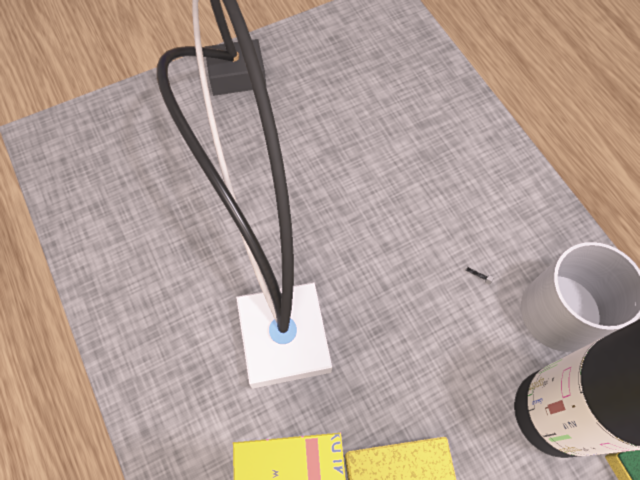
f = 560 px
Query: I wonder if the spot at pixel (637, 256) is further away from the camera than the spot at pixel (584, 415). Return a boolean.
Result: True
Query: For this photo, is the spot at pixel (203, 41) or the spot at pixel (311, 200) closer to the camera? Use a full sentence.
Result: In the comparison between the spot at pixel (203, 41) and the spot at pixel (311, 200), the closer to the camera is the spot at pixel (311, 200).
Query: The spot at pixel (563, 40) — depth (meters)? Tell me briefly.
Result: The spot at pixel (563, 40) sits 1.9 m from the camera.
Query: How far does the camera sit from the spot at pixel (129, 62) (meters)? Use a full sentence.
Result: The camera sees the spot at pixel (129, 62) at a depth of 1.8 m.
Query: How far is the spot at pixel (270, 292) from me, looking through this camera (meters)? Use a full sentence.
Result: Along the camera's viewing axis, the spot at pixel (270, 292) is 0.5 m out.
